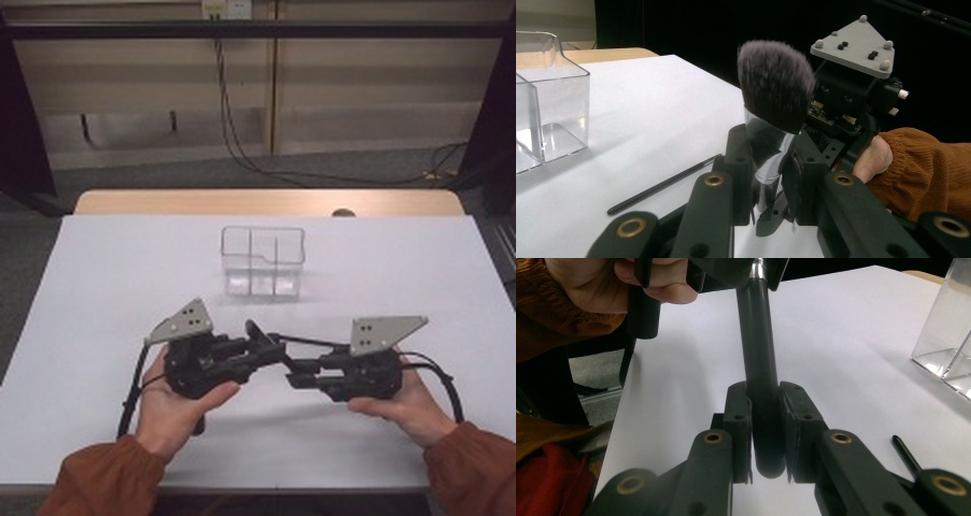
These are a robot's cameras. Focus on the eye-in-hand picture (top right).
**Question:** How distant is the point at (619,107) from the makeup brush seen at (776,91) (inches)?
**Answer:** 12.6

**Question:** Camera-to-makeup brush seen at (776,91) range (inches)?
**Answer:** 2.7

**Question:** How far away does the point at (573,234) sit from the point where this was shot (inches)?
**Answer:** 6.9

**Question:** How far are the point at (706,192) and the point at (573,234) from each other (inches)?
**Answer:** 6.7

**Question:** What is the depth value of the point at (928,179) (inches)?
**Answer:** 9.4

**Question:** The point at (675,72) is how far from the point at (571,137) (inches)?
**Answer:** 12.0

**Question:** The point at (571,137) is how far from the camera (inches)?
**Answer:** 8.7

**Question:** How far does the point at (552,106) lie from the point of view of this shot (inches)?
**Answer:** 7.5

